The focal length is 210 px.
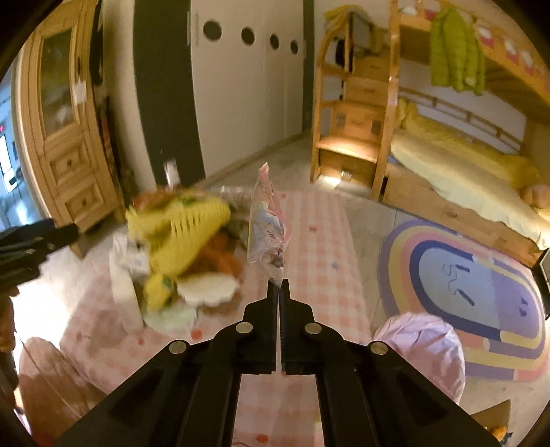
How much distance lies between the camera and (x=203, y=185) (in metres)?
1.400

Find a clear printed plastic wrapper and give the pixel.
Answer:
(266, 224)

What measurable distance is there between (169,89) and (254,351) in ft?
4.235

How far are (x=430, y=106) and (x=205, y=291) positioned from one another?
8.836ft

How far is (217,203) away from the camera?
0.233 m

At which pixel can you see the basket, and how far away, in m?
[182,234], 0.200 m

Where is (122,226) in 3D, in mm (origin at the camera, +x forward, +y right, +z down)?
(1100, -1001, -48)

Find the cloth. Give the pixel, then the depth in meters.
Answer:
(323, 248), 0.347 meters

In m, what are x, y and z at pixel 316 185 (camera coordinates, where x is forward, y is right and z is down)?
(1.413, 0.265, -0.330)

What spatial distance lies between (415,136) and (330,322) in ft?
6.119

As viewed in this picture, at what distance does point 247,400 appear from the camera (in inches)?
6.64

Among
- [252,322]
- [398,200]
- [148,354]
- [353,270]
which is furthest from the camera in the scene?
[398,200]

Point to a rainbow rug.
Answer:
(481, 275)

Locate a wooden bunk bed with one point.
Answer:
[464, 165]

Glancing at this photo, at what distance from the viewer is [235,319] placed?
0.247 meters

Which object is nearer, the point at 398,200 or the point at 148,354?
the point at 148,354

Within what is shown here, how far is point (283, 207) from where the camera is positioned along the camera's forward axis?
0.438m

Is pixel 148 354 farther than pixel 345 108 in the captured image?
No

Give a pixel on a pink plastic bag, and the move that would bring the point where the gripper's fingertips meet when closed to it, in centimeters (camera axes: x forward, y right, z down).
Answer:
[423,347], offset (25.0, 36.1, 24.6)

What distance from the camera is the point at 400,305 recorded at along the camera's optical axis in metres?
0.695

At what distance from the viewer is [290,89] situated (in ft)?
6.012

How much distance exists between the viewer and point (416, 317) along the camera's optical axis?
37.0 cm

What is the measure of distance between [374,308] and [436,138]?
1785 mm
